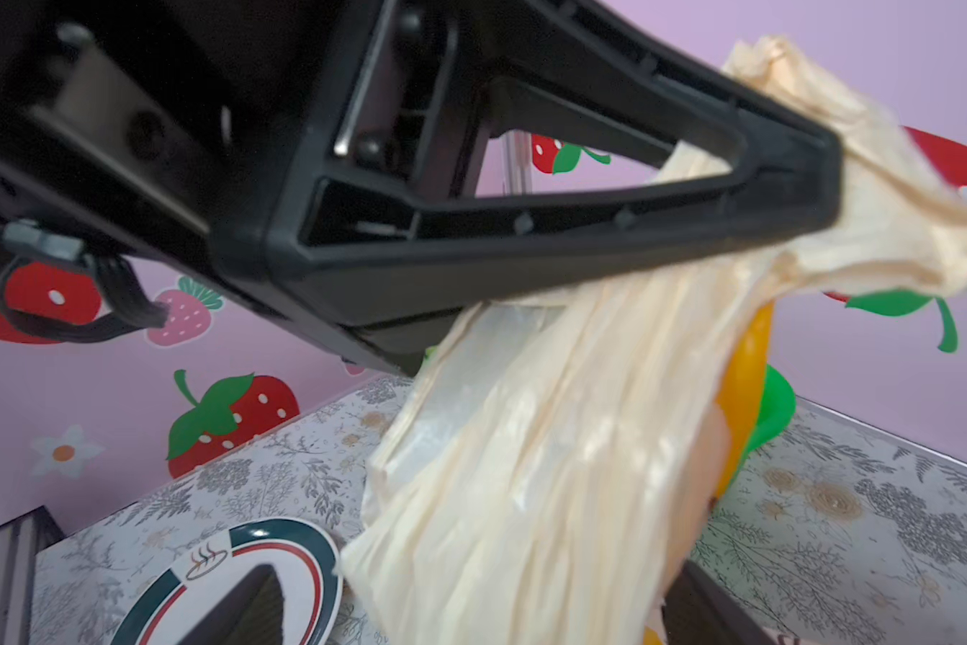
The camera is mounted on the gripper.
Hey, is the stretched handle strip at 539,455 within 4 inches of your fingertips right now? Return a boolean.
true
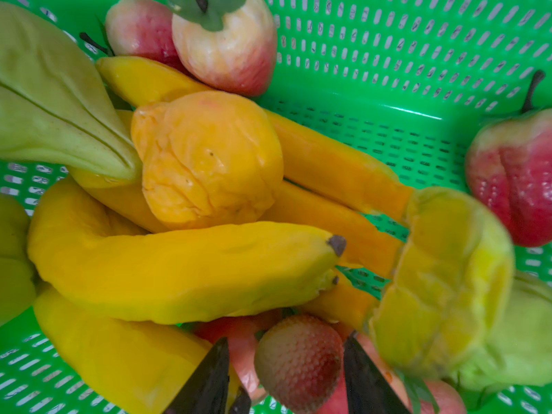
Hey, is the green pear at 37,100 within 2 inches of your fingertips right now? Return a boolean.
false
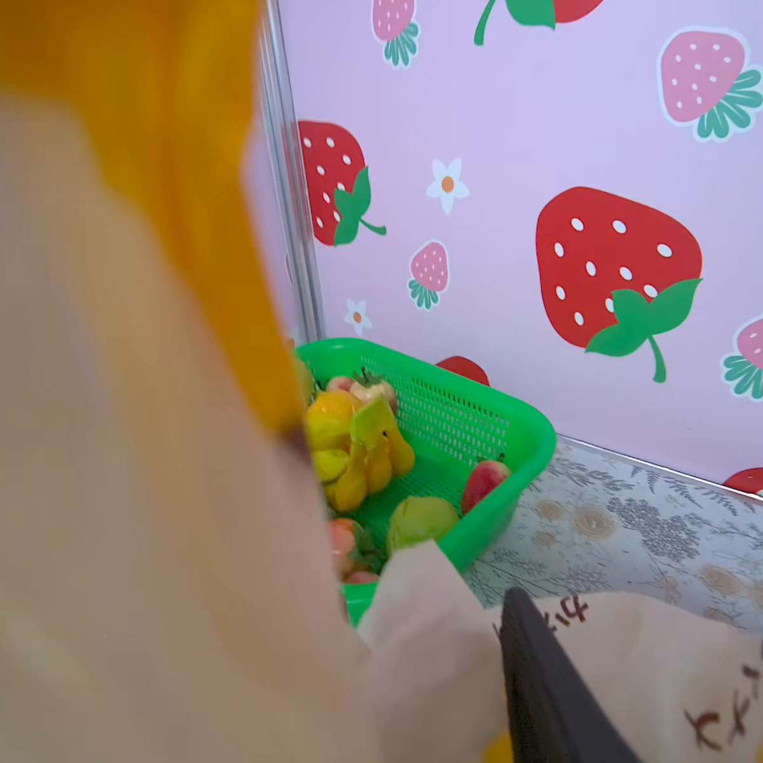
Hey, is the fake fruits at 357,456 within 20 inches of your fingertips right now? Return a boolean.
true
